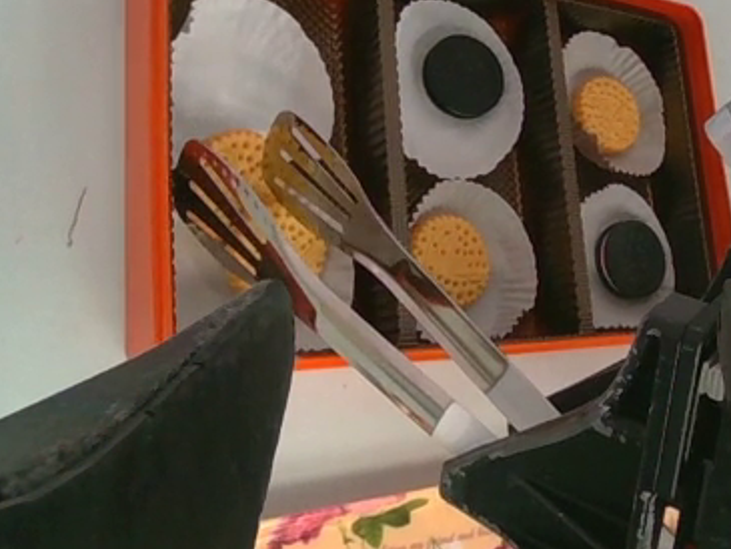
Q: How far away from the viewer does the orange box seen at [141, 113] sit? Roughly is fine.
A: 37 cm
Q: need distance the orange box seen at [141, 113] to the spot at pixel [251, 219]
Roughly is fine.
A: 7 cm
Q: From the camera's point of view, is the spot at pixel [257, 397] or the spot at pixel [699, 349] farther away?
A: The spot at pixel [699, 349]
Q: what is distance between the spot at pixel [257, 397] and the spot at pixel [457, 3]
Roughly is fine.
A: 36 cm
Q: Is the spot at pixel [457, 3] farther from the camera than the spot at pixel [729, 443], or is it the other way around?
A: The spot at pixel [457, 3]
Q: How far does the camera sit from the spot at pixel [251, 219]? Roughly is fine.
A: 33 cm
Q: How far are the spot at pixel [279, 1] and the spot at pixel [223, 533] from each other? Roughly is fine.
A: 34 cm
Q: what is distance between the spot at pixel [729, 443] and the spot at pixel [699, 349]
Roughly is fine.
A: 3 cm
